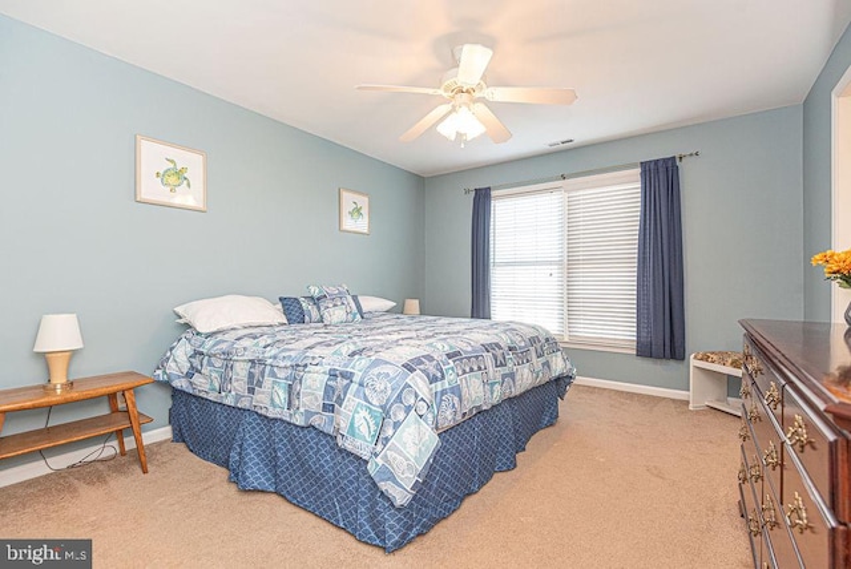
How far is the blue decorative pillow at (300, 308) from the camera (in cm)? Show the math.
Opposite edges: (282, 310), (318, 310)
True size: about 30.6 cm
Apparent size = 318 - 282 = 36 px
Focal length: about 410 px
Distance from the camera = focal length * true size / apparent size = 410 * 30.6 / 36 = 348.5 cm
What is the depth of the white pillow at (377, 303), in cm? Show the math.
Opposite edges: (359, 303), (396, 303)
True size: about 38.0 cm
Apparent size = 396 - 359 = 37 px
Distance from the camera = focal length * true size / apparent size = 410 * 38.0 / 37 = 421.1 cm
